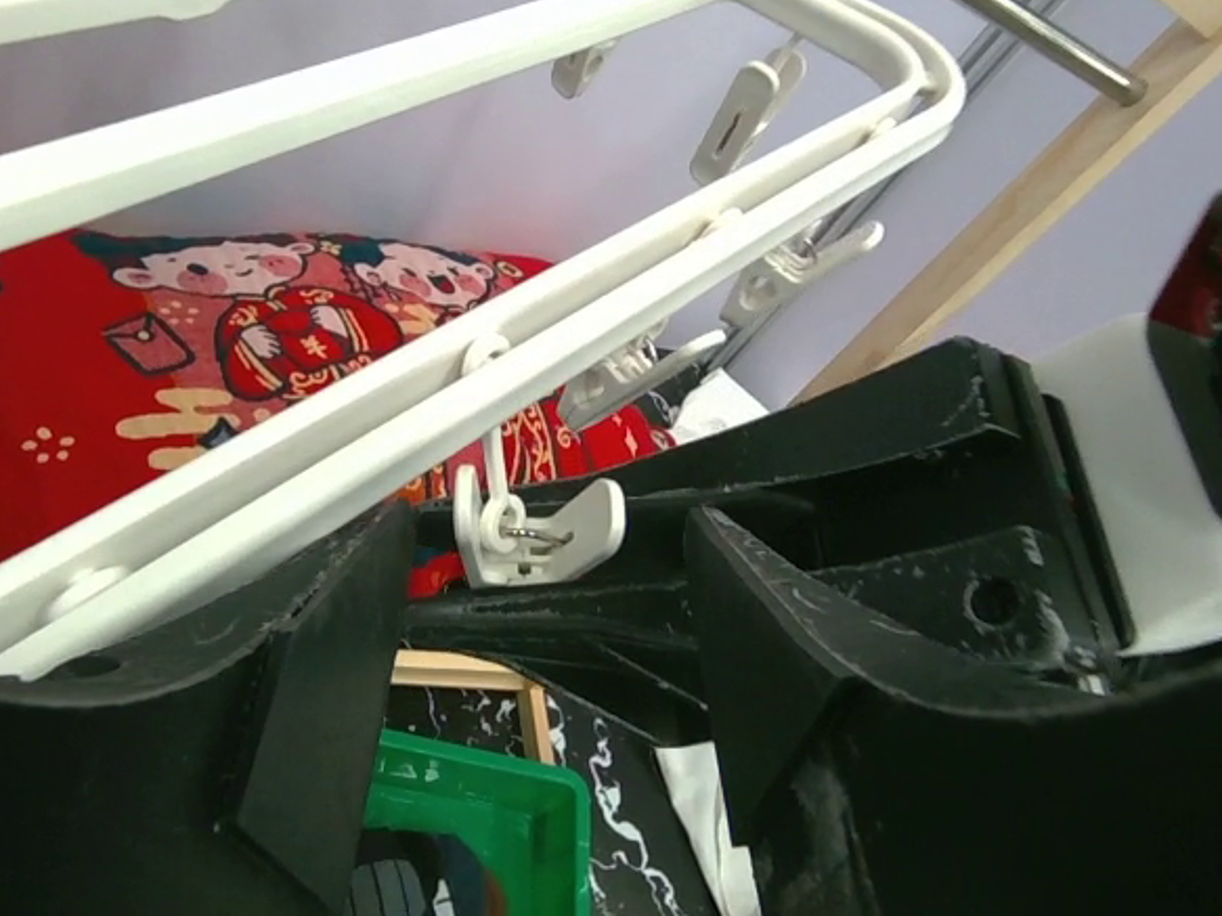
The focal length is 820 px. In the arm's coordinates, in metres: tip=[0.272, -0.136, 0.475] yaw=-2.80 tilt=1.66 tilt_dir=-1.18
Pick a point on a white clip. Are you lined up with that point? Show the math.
White clip: at (764, 86)
Where the gripper would land, going straight down: (511, 566)
Gap right in the picture ≈ 0.049 m
Gap up in the picture ≈ 0.155 m
Picture right, in the arm's axes = (cos(yaw), sin(yaw)) = (cos(-2.80), sin(-2.80)) = (-0.942, -0.335)
Picture up, in the arm's axes = (-sin(yaw), cos(yaw)) = (0.335, -0.942)
Move = gap right * picture right + gap up * picture up = 0.049 * (-0.942, -0.335) + 0.155 * (0.335, -0.942) = (0.006, -0.162) m
Target = tip + move = (0.272, -0.136) + (0.006, -0.162) = (0.278, -0.298) m
Length of the move = sqrt(0.006^2 + (-0.162)^2) = 0.162 m
Lined up (within 0.02 m)? 0.162 >= 0.02, so no
